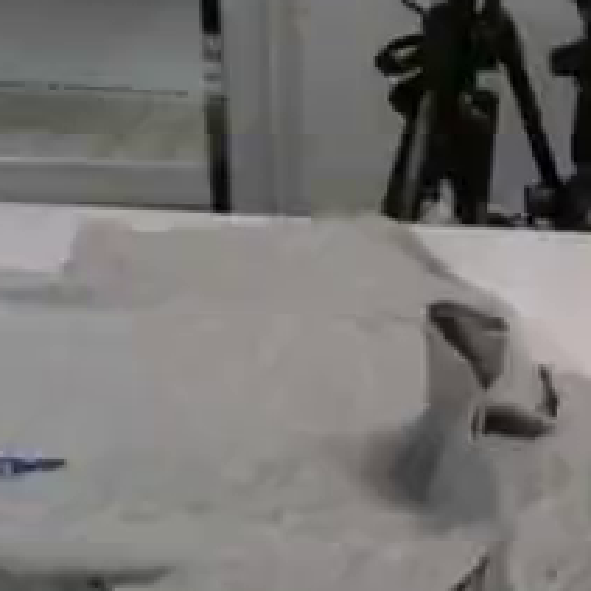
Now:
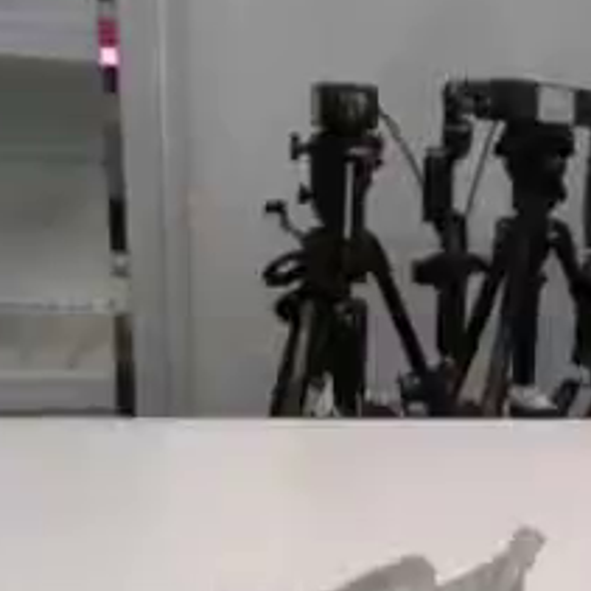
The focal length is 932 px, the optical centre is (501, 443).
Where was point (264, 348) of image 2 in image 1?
[377, 146]
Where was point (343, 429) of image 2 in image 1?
[461, 239]
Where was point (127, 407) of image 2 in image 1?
[222, 204]
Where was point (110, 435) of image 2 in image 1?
[196, 233]
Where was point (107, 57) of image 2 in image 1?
out of view
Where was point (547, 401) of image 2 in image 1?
out of view
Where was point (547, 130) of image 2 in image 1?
out of view
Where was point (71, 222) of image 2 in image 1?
out of view
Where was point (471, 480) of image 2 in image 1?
out of view
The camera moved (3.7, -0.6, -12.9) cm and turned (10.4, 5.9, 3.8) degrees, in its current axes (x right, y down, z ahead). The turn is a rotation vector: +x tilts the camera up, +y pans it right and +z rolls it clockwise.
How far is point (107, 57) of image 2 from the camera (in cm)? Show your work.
Match in image 1: out of view, so can't triangulate
Estimated depth ≈ 84.3 cm
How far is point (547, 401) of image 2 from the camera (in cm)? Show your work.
Match in image 1: out of view, so can't triangulate
Estimated depth ≈ 136.0 cm
